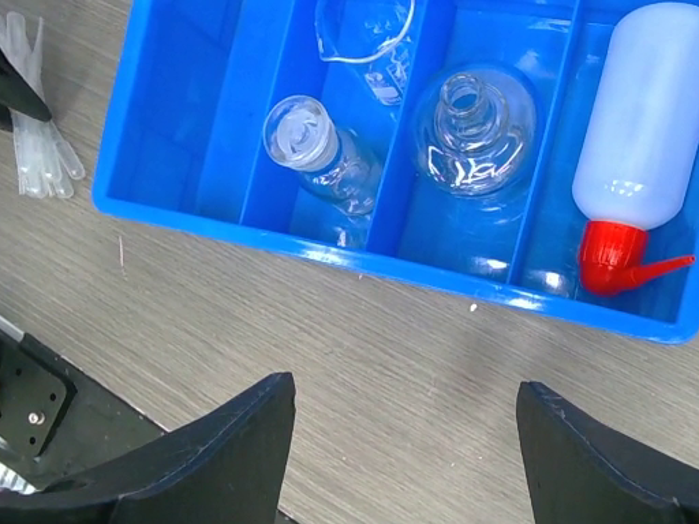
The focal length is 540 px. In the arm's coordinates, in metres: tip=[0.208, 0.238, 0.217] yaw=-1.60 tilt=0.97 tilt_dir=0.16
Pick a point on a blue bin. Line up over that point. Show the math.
Blue bin: at (206, 67)
Spot straight below the gripper: (490, 377)
Gap right in the picture ≈ -0.195 m
Gap up in the picture ≈ 0.215 m
Picture right, in the arm's axes = (cos(yaw), sin(yaw)) = (cos(-1.60), sin(-1.60)) = (-0.029, -1.000)
Picture up, in the arm's axes = (-sin(yaw), cos(yaw)) = (1.000, -0.029)
Move = gap right * picture right + gap up * picture up = -0.195 * (-0.029, -1.000) + 0.215 * (1.000, -0.029) = (0.221, 0.189) m
Target = tip + move = (0.208, 0.238) + (0.221, 0.189) = (0.429, 0.427) m
Distance to move = sqrt(0.221^2 + 0.189^2) = 0.291 m
Lined up already (within 0.02 m)? 0.291 >= 0.02, so no
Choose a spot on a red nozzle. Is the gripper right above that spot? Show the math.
Red nozzle: at (612, 246)
Spot straight below the gripper: (490, 377)
Gap right in the picture ≈ 0.071 m
Gap up in the picture ≈ 0.071 m
Picture right, in the arm's axes = (cos(yaw), sin(yaw)) = (cos(-1.60), sin(-1.60)) = (-0.029, -1.000)
Picture up, in the arm's axes = (-sin(yaw), cos(yaw)) = (1.000, -0.029)
Move = gap right * picture right + gap up * picture up = 0.071 * (-0.029, -1.000) + 0.071 * (1.000, -0.029) = (0.069, -0.073) m
Target = tip + move = (0.208, 0.238) + (0.069, -0.073) = (0.277, 0.165) m
Distance to move = sqrt(0.069^2 + (-0.073)^2) = 0.100 m
Lined up (within 0.02 m)? 0.100 >= 0.02, so no
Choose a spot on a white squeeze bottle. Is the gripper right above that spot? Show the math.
White squeeze bottle: at (666, 47)
Spot straight below the gripper: (490, 377)
Gap right in the picture ≈ 0.098 m
Gap up in the picture ≈ 0.170 m
Picture right, in the arm's axes = (cos(yaw), sin(yaw)) = (cos(-1.60), sin(-1.60)) = (-0.029, -1.000)
Picture up, in the arm's axes = (-sin(yaw), cos(yaw)) = (1.000, -0.029)
Move = gap right * picture right + gap up * picture up = 0.098 * (-0.029, -1.000) + 0.170 * (1.000, -0.029) = (0.167, -0.103) m
Target = tip + move = (0.208, 0.238) + (0.167, -0.103) = (0.375, 0.135) m
Distance to move = sqrt(0.167^2 + (-0.103)^2) = 0.196 m
Lined up (within 0.02 m)? 0.196 >= 0.02, so no
